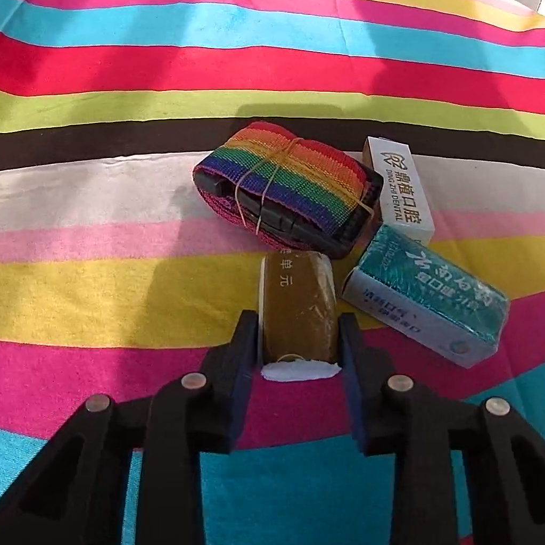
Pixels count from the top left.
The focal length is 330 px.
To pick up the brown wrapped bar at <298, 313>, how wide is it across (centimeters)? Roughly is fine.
About 3cm, judging by the image.
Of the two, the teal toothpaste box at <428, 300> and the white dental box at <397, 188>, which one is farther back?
Probably the white dental box.
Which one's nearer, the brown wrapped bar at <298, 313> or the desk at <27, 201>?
the brown wrapped bar
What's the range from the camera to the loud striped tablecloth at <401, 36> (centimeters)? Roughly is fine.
It's about 31cm away.
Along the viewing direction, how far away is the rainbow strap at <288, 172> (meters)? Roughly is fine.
It's roughly 0.14m from the lens.
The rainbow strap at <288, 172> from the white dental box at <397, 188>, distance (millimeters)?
My estimate is 65mm.
